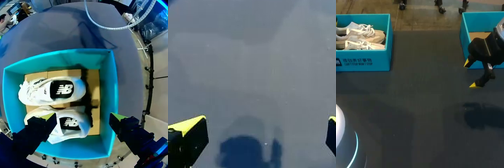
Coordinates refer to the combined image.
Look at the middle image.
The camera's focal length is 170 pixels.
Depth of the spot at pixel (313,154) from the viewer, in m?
0.338 meters
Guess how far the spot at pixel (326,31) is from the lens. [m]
0.417 meters
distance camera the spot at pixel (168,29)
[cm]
41.4 centimeters
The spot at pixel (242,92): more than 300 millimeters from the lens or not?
Yes
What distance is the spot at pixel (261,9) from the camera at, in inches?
17.0 inches
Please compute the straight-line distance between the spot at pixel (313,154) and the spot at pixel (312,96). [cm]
13.5 centimeters
